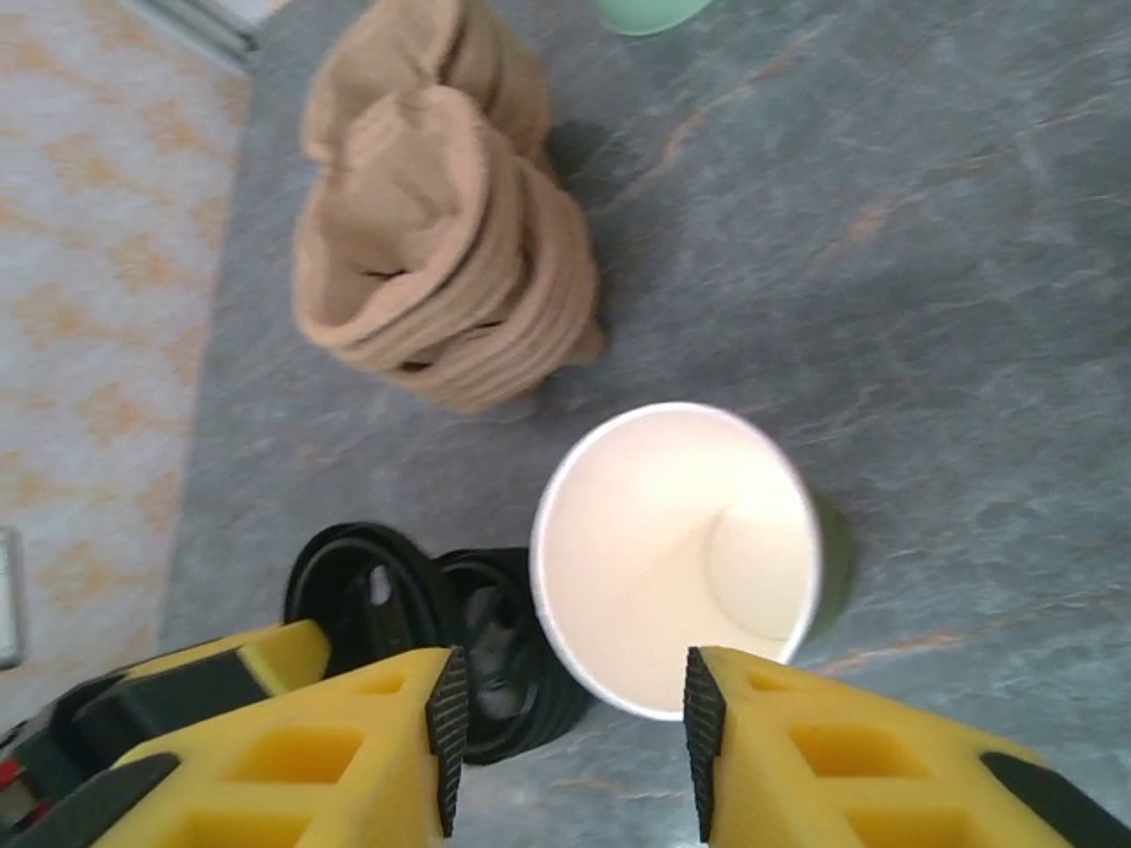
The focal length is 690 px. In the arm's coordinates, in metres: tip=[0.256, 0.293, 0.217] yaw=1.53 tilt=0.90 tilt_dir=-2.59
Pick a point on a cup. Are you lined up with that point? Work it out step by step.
Cup: at (681, 534)
Where the gripper would land if lowered vertically: (802, 639)
Error right in the image ≈ -0.070 m
Error up in the image ≈ 0.035 m
Image right, in the arm's axes = (cos(yaw), sin(yaw)) = (cos(1.53), sin(1.53)) = (0.041, 0.999)
Image up, in the arm's axes = (-sin(yaw), cos(yaw)) = (-0.999, 0.041)
Move = error right · image right + error up · image up = -0.070 · (0.041, 0.999) + 0.035 · (-0.999, 0.041) = (-0.038, -0.068) m
Target = tip + move = (0.256, 0.293) + (-0.038, -0.068) = (0.218, 0.225) m
Distance to move = √((-0.038)² + (-0.068)²) = 0.078 m
Lined up (within 0.02 m)? 0.078 ≥ 0.02, so no
